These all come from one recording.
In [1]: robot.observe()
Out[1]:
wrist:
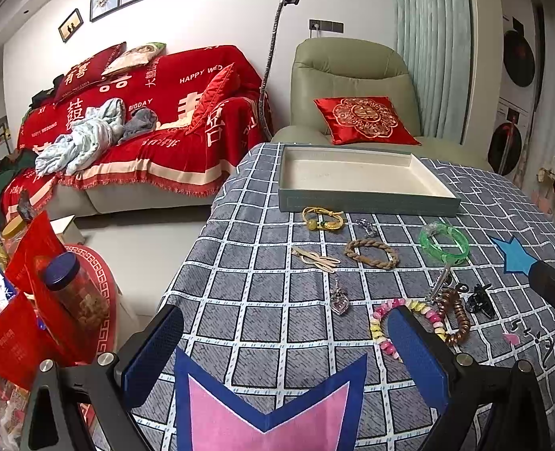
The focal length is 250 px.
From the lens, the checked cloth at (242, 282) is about 247 millimeters away.
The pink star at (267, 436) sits 122 millimeters from the camera.
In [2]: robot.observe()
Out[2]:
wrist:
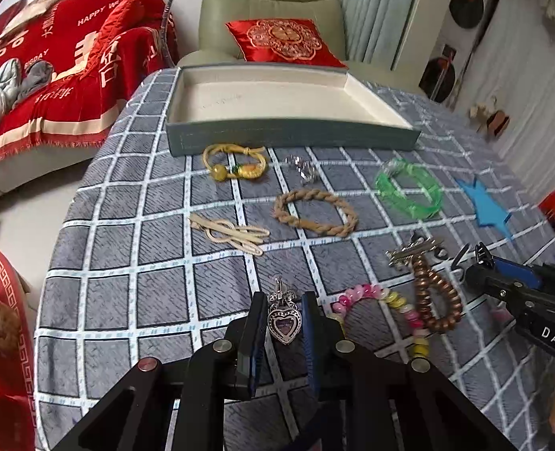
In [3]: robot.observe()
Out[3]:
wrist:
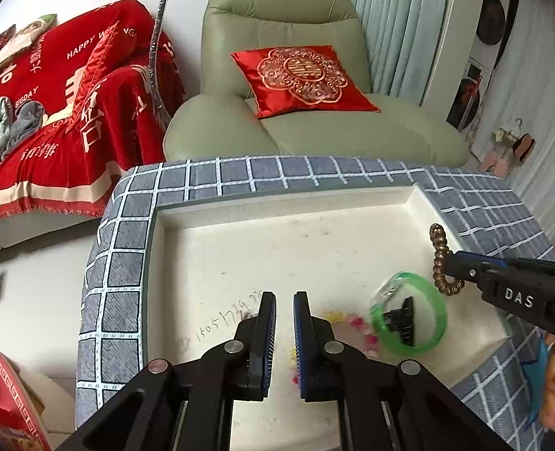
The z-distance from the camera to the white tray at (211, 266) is 207 millimeters.
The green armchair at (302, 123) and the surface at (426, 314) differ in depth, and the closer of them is the surface at (426, 314).
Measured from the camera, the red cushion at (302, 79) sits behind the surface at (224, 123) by 153 millimeters.
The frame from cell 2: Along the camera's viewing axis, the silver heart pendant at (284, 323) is 127 millimeters out.
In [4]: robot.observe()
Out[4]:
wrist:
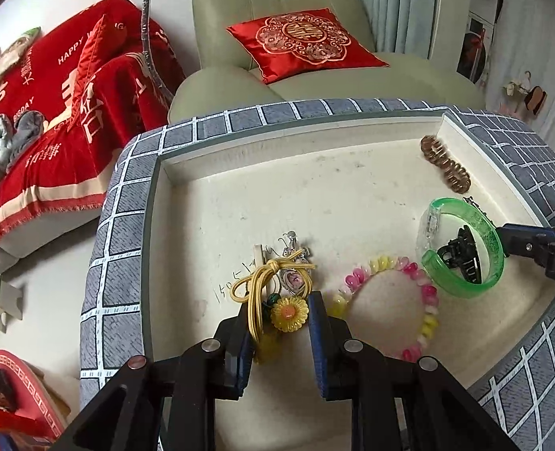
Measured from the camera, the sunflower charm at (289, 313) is 114 millimeters away.
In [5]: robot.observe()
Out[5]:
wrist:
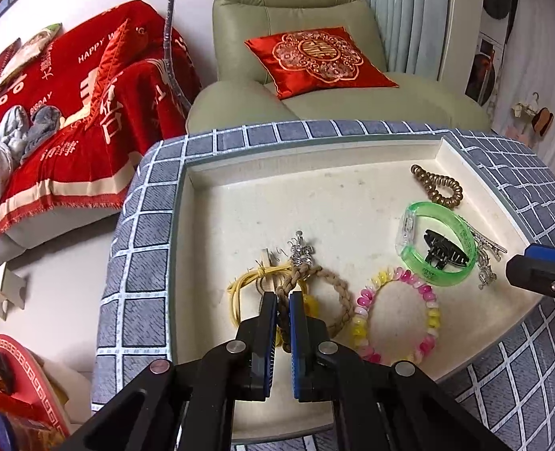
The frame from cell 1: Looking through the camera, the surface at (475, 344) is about 156 millimeters away.
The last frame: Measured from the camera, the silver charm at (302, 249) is 176 millimeters away.
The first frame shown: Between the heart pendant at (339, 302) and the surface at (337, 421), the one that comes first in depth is the surface at (337, 421).
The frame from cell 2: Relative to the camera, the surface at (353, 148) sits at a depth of 262 millimeters.
